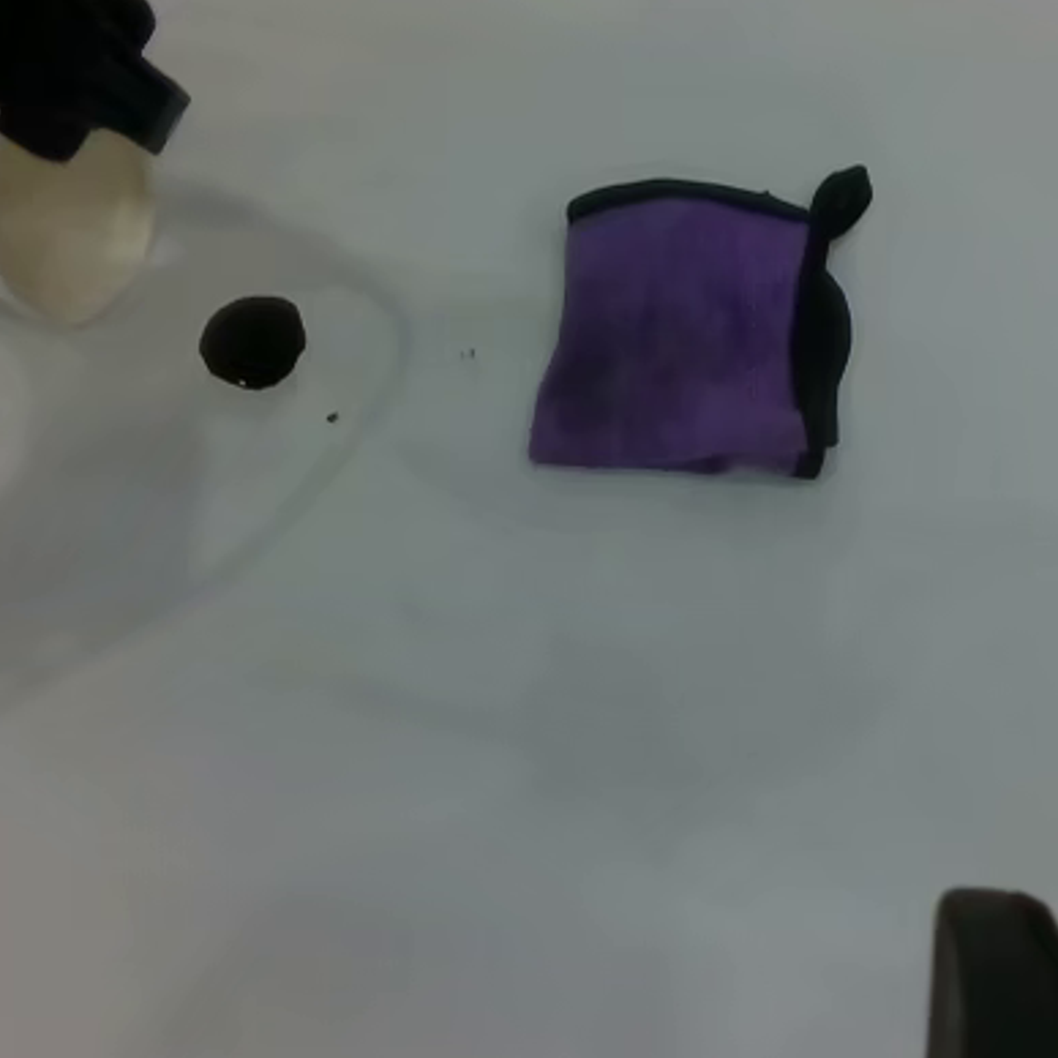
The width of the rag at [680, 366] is 10.4 cm.
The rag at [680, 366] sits 57.9 cm from the camera.
